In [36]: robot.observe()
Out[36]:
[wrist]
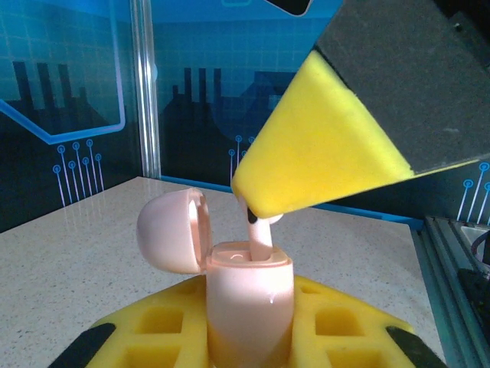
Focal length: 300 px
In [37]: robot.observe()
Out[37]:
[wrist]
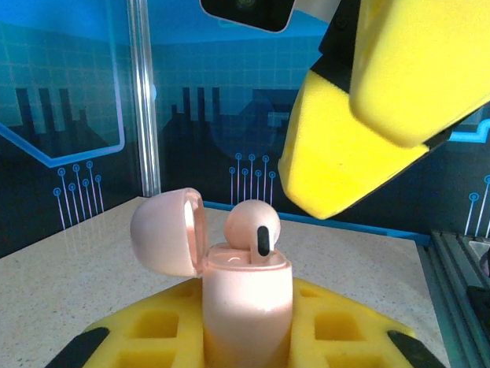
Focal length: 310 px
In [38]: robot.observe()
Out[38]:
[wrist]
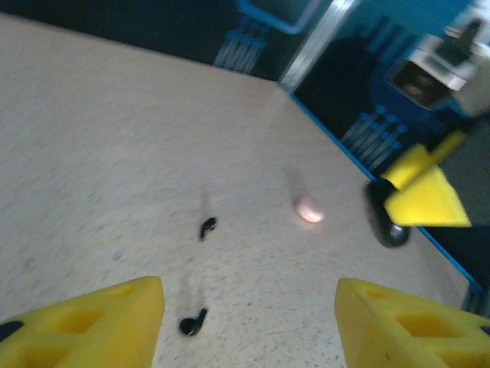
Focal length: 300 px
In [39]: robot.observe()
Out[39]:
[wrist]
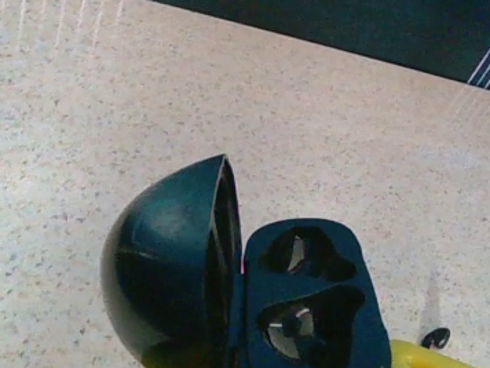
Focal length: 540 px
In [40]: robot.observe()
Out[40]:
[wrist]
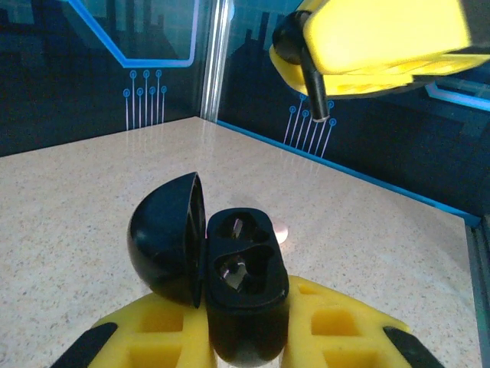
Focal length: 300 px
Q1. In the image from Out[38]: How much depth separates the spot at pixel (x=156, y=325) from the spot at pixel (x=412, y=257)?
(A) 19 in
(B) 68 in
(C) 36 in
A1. A

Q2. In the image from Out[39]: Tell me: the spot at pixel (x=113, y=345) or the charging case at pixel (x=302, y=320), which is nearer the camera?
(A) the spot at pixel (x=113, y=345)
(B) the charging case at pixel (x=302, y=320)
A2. B

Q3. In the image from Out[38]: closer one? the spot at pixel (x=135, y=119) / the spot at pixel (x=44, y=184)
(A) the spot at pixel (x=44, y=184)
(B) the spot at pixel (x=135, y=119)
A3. A

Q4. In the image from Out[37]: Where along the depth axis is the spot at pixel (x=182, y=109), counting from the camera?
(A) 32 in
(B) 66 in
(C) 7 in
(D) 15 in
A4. A

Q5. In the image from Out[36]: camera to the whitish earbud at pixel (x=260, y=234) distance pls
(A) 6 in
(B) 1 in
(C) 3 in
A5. C

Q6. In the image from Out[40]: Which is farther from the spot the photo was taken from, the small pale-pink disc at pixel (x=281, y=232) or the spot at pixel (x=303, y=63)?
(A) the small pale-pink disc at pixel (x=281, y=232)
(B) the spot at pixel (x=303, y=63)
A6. A

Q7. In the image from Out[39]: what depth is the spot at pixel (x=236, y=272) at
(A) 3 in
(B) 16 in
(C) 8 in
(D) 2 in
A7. A

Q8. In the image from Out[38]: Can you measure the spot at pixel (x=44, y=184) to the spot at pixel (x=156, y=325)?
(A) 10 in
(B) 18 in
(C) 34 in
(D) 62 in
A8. A

